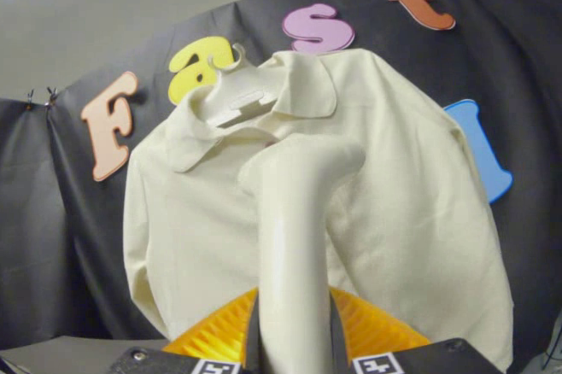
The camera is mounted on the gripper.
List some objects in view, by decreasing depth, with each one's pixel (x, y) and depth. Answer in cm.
- purple letter s: [315, 27]; 71.9 cm
- blue letter: [496, 180]; 56.7 cm
- white clothes hanger: [242, 90]; 35.4 cm
- cream collared shirt: [412, 235]; 26.6 cm

